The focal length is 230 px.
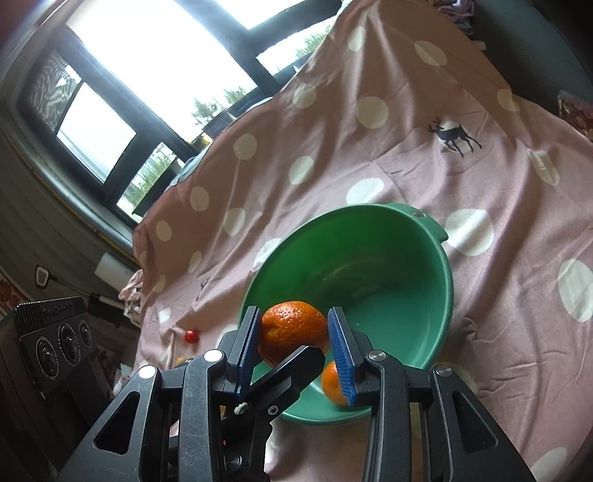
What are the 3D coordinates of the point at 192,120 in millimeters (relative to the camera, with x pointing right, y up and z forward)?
(-590, 764, 1048)

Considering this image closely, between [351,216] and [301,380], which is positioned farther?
[351,216]

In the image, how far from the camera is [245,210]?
528mm

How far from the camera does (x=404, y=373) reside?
0.064m

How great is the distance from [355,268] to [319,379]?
0.134 meters

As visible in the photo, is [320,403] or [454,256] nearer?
[320,403]

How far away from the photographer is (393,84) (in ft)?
1.046

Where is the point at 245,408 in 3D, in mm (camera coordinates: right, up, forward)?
(-20, -61, 74)

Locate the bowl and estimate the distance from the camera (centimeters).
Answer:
(389,266), 23.8 centimeters

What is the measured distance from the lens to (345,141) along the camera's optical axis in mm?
422

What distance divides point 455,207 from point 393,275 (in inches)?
4.96

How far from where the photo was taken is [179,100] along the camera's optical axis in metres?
0.942

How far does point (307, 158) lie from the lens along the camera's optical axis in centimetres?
46.6

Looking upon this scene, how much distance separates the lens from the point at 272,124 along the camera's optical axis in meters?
0.504

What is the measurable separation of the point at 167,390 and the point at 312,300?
9.16 inches

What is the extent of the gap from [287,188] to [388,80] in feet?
1.053

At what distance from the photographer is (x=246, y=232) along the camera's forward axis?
48.2 cm

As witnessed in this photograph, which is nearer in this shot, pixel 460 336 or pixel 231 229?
pixel 460 336

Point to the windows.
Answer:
[155,73]
